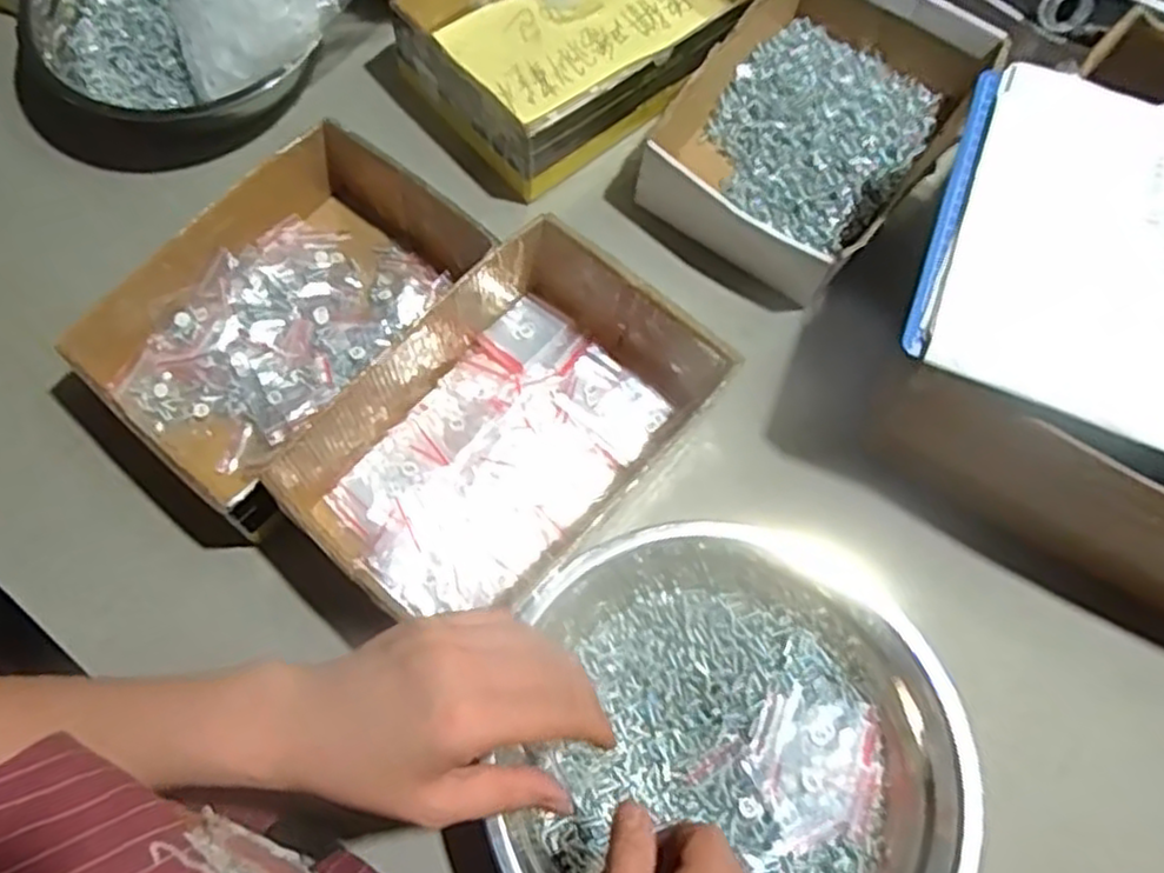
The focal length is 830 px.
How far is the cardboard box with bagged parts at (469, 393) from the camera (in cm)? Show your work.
Edges: (349, 579), (652, 288)
Physical size ~ 27.0 cm
Size in pixels = sqrt((652 - 349)**2 + (579 - 288)**2) = 420 px
Depth = focal length * physical size / size in pixels = 830 * 27.0 / 420 = 53.4 cm
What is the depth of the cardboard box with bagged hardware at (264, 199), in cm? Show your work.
Edges: (387, 154), (130, 475)
Physical size ~ 29.6 cm
Size in pixels = sqrt((387 - 130)**2 + (475 - 154)**2) = 411 px
Depth = focal length * physical size / size in pixels = 830 * 29.6 / 411 = 59.8 cm
